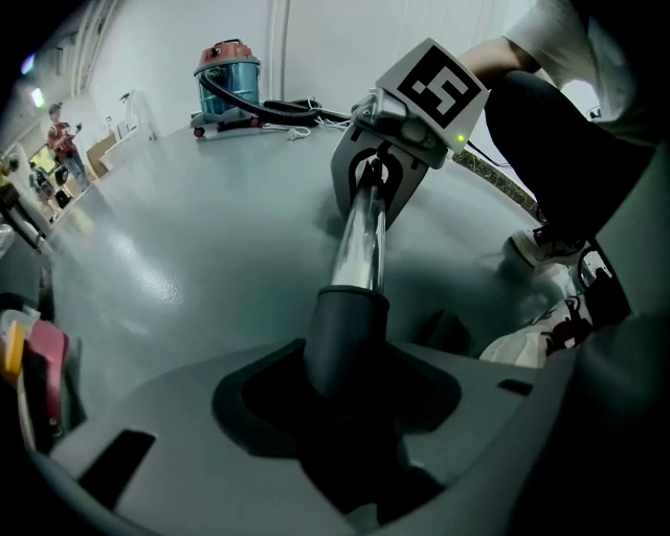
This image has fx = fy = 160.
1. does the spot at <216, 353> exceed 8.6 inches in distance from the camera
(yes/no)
No.
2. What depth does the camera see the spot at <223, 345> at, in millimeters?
116 millimeters.
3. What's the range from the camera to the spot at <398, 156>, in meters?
0.138 meters.
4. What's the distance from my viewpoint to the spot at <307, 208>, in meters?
0.230 meters.
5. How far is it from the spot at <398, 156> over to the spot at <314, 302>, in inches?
6.8 inches.
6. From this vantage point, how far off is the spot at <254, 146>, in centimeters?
38.6 centimeters.
